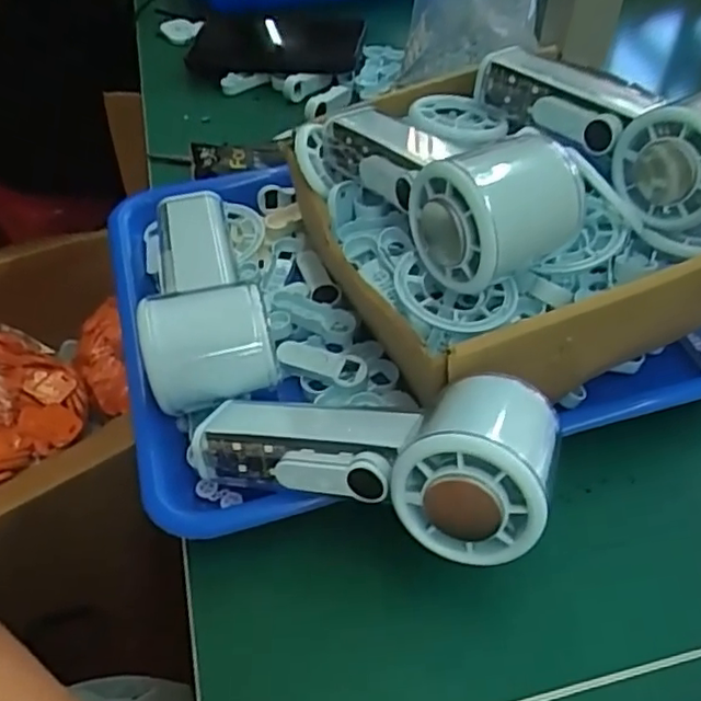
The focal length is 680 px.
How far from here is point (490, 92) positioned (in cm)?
38.7

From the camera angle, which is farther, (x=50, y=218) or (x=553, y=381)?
(x=50, y=218)

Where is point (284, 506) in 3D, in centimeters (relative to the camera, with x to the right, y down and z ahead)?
(-2.9, 6.8, 29.6)

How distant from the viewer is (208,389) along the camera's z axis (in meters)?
0.328

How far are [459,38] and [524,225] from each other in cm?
24.2

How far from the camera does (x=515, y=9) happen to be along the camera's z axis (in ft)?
1.471

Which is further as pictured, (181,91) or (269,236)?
(181,91)

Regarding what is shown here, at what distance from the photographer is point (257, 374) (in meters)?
0.327

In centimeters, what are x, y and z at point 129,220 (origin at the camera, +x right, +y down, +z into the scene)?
(-13.7, -8.1, 43.4)

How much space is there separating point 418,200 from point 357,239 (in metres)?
0.057

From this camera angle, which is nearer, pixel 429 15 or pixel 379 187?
pixel 379 187

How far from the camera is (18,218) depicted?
3.358 feet

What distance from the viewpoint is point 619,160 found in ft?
1.102

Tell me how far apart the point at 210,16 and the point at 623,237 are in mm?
454

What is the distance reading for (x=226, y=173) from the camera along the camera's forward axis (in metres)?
0.447

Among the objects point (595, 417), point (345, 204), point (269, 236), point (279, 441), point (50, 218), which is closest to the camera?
point (279, 441)

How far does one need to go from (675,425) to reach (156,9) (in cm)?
58.7

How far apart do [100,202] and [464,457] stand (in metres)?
0.824

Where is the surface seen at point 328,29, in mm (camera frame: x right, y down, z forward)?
(-21, -307, 666)

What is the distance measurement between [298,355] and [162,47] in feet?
1.392

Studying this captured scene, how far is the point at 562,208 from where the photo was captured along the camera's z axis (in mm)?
302

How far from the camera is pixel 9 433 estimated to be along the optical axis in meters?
0.650

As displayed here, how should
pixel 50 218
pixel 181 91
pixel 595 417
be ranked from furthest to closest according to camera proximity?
pixel 50 218, pixel 181 91, pixel 595 417
